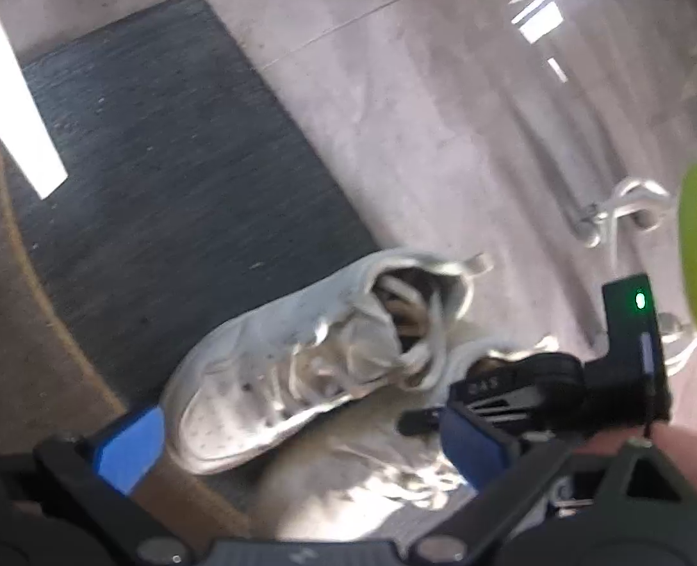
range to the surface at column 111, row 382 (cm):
30
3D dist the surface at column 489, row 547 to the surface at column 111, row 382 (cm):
31
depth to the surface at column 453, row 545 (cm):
6
